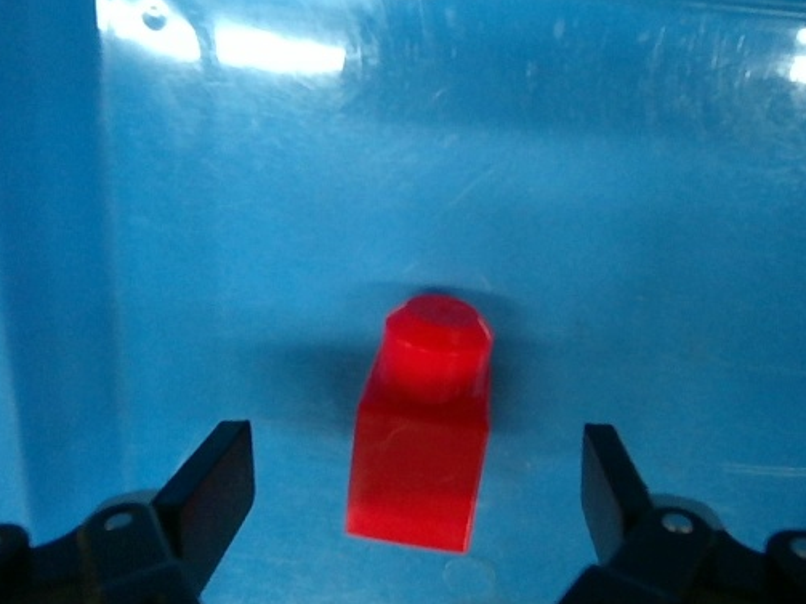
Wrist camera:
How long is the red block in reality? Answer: 2.4 inches
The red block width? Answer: 1.2 inches
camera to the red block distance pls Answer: 5.6 inches
